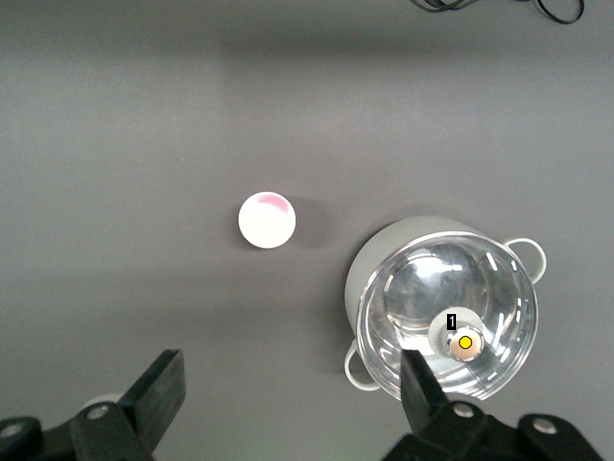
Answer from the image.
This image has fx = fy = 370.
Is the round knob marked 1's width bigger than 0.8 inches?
Yes
